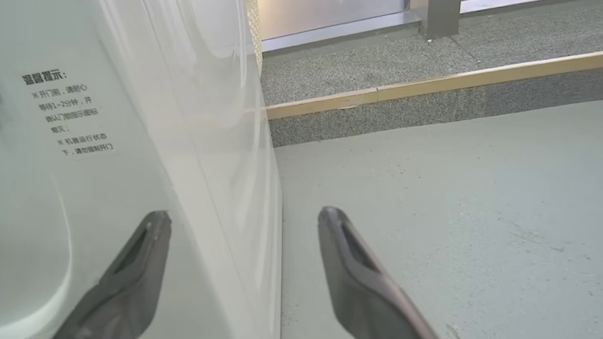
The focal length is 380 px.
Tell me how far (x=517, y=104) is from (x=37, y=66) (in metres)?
1.03

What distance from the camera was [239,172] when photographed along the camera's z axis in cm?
40.7

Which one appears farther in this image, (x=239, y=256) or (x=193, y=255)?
(x=239, y=256)

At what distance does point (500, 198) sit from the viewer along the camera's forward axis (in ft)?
2.51

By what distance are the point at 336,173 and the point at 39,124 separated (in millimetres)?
734

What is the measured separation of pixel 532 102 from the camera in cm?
97.1

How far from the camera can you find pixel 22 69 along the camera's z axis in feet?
0.55

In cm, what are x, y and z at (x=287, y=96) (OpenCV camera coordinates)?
(-3.9, -18.4, 96.2)

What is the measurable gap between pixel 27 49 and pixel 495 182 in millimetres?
824

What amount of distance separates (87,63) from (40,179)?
0.354ft

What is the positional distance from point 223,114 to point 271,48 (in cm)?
83.1

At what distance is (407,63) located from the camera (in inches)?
39.74

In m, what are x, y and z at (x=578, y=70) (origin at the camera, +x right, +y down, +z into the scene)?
(0.619, -0.223, 0.930)

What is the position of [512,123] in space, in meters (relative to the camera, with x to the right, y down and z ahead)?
(0.486, -0.107, 0.954)

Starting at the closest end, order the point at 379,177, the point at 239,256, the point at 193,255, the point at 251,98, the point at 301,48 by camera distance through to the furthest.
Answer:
the point at 193,255
the point at 239,256
the point at 251,98
the point at 379,177
the point at 301,48

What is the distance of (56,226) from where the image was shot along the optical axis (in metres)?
0.25

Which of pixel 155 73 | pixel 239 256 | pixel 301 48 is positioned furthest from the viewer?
pixel 301 48

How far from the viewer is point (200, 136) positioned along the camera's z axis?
28.1 cm

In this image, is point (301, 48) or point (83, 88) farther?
point (301, 48)

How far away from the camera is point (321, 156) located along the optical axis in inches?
37.23

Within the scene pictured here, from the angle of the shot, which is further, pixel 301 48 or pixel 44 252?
pixel 301 48

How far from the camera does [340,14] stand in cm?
117.5

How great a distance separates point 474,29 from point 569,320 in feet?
2.68
